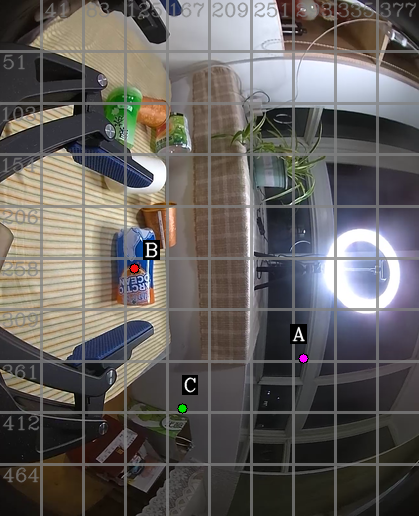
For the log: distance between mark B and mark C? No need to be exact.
58 centimetres
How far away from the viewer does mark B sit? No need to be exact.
29 centimetres
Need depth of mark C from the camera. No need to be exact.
54 centimetres
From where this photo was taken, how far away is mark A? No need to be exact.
111 centimetres
